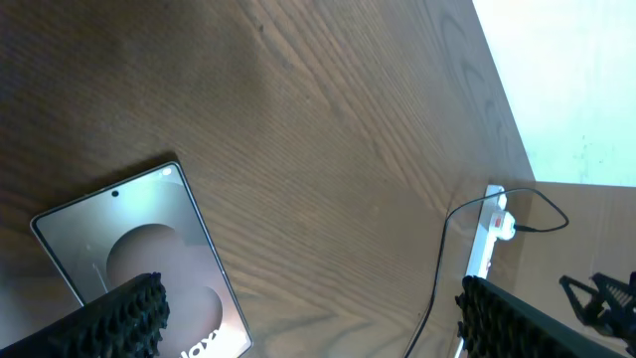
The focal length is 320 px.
Input: Sideways move to line up with the phone at (129,232), please. [m]
Output: left 0.110 meters
Input: Along the approach direction, how far is the phone at (129,232) past the fingertips, in m?
Output: 0.082 meters
